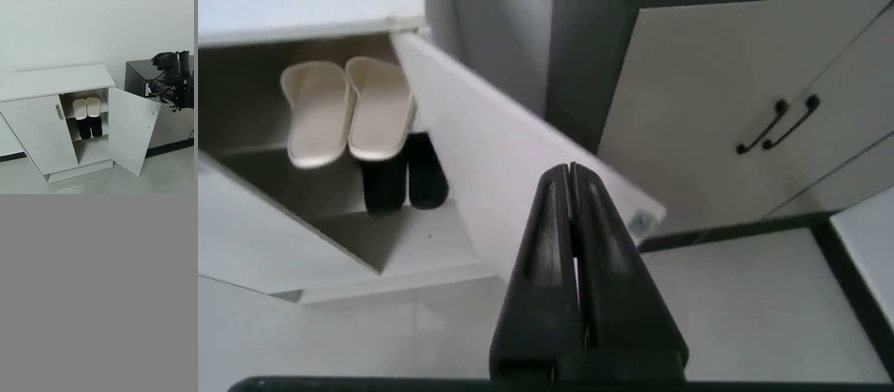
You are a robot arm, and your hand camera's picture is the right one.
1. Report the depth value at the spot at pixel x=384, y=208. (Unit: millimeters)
about 679 millimeters
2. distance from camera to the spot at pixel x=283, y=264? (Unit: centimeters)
about 72.7 centimeters
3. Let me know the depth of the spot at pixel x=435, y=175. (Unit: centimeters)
about 72.8 centimeters
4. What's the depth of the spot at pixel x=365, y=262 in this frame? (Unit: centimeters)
about 83.9 centimeters
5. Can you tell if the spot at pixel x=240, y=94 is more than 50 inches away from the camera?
no
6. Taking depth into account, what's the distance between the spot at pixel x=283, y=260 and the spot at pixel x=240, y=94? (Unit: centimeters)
about 33.7 centimeters
